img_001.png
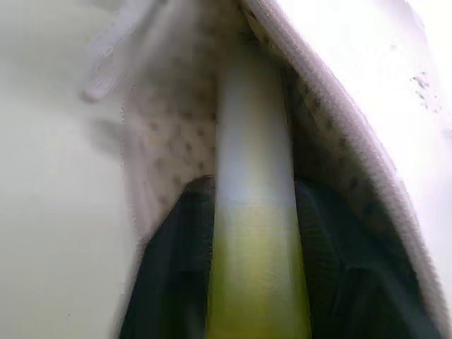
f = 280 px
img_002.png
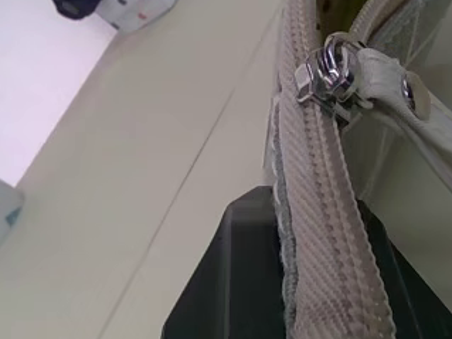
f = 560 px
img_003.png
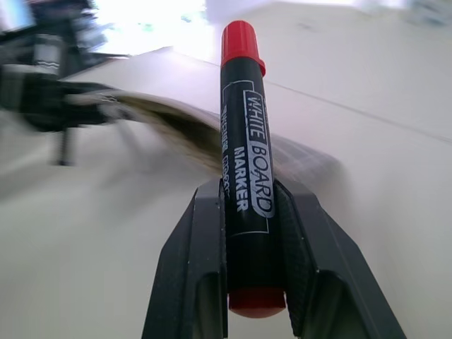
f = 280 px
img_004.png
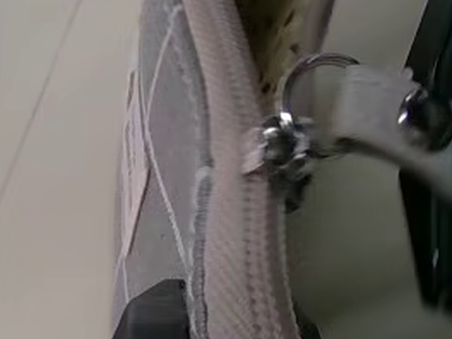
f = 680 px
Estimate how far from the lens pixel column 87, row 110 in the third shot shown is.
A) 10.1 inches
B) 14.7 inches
A
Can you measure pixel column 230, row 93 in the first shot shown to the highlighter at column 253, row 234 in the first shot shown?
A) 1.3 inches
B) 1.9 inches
B
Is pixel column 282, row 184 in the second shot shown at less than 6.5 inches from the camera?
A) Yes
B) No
A
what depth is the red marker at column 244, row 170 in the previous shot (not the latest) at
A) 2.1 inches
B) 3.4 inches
B
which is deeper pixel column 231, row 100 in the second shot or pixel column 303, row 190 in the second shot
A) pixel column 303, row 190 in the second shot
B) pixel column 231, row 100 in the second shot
B
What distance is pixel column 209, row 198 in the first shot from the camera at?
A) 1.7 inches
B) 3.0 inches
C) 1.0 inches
B
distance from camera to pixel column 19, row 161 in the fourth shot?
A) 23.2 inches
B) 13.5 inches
B
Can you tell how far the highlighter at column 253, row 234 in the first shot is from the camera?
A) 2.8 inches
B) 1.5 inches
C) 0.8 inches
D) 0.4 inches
A
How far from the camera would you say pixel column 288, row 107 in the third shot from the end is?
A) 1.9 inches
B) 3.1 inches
B
